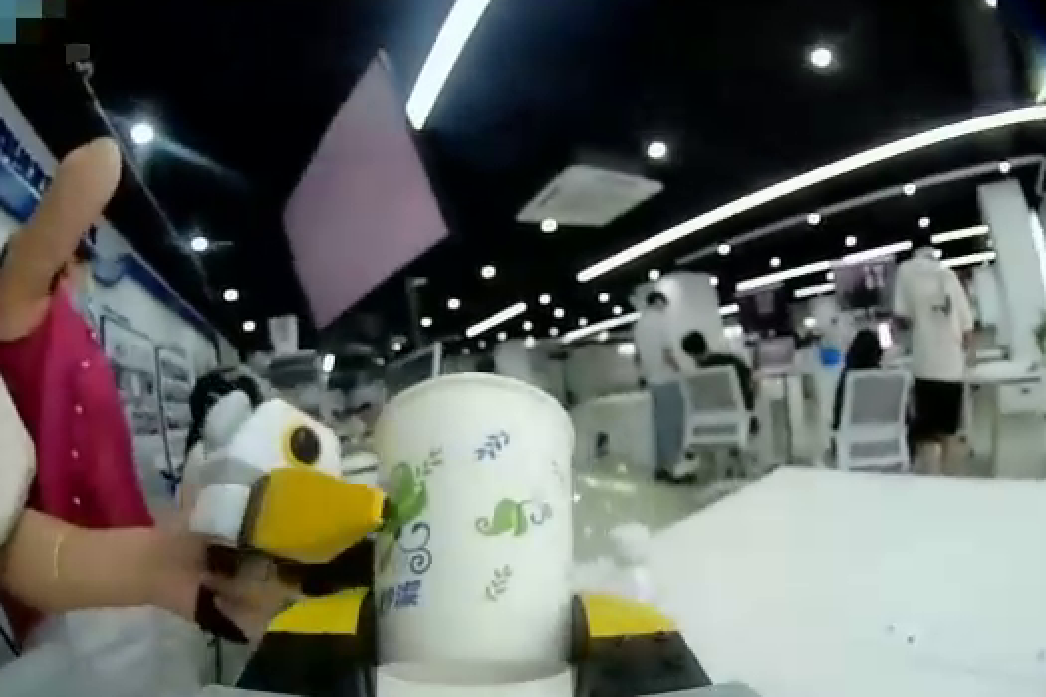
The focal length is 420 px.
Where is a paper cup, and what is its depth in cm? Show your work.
Pixel: (473, 449)
Edge pixels: (385, 528), (570, 528)
Apparent span = 570 - 385 = 185 px
True span ≈ 5.0 cm
Distance from the camera = focal length * true span / apparent span = 420 * 5.0 / 185 = 11.4 cm
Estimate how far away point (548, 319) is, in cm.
552.9
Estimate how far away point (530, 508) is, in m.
0.105
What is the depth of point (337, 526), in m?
0.104
